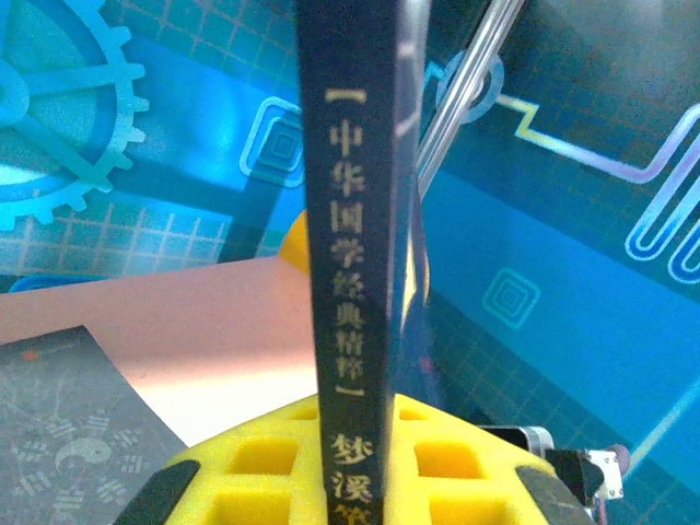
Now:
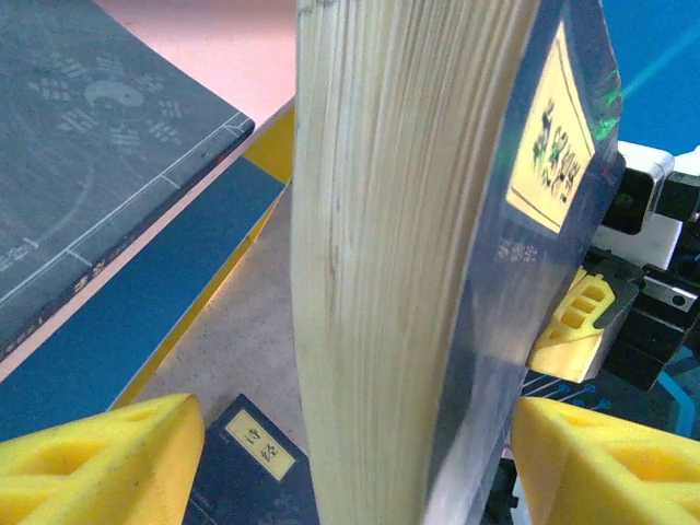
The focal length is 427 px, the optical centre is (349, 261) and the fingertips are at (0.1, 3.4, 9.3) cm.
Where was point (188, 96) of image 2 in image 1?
[157, 449]
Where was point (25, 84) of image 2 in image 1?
[8, 449]
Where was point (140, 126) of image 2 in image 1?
[91, 485]
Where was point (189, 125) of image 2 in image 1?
[140, 481]
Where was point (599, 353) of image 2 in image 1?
out of view
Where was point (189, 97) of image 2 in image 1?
[157, 450]
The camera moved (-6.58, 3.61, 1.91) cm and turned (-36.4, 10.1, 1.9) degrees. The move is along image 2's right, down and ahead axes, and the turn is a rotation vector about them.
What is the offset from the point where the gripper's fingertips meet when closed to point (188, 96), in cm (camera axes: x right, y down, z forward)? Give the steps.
Same point in image 1: (157, 449)
Lens distortion: small
Corrected for the turn = (157, 449) rotated by (36.4, -10.1, -1.9) degrees = (77, 176)
Shift in x = 77 − 188 = -111 px
Pixels from centre = 77 − 349 = -272 px
Depth = (focal length × move right − pixels from centre × move ahead) ÷ shift = (427 × (-6.58) − (-272) × 1.91) ÷ (-111) = (-2809.66 − (-519.52)) ÷ (-111) = -2290.14 ÷ (-111) = 20.6 cm
Right of the camera = (x − centre x) × depth ÷ focal length = (188 − 349) × 20.6 ÷ 427 = -7.8 cm
Down from the camera = (y − centre y) × depth ÷ focal length = (96 − 261) × 20.6 ÷ 427 = -8.0 cm
Offset = (right, down, depth) − fingertips = (-7.8, -8.0, 20.6) − (0.1, 3.4, 9.3) = (-7.9, -11.4, 11.3) cm
Between the fingers? no
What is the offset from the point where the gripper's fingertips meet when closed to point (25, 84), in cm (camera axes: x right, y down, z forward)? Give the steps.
Same point in image 1: (8, 449)
Lens distortion: small
Corrected for the turn = (8, 449) rotated by (36.4, -10.1, -1.9) degrees = (-97, 185)
Shift in x = -97 − 25 = -122 px
Pixels from centre = -97 − 349 = -446 px
Depth = (focal length × move right − pixels from centre × move ahead) ÷ shift = (427 × (-6.58) − (-446) × 1.91) ÷ (-122) = (-2809.66 − (-851.86)) ÷ (-122) = -1957.8 ÷ (-122) = 16.0 cm
Right of the camera ≈ -12.3 cm
Down from the camera ≈ -6.8 cm
Offset = (right, down, depth) − fingertips = (-12.3, -6.8, 16.0) − (0.1, 3.4, 9.3) = (-12.4, -10.2, 6.7) cm
Between the fingers? no
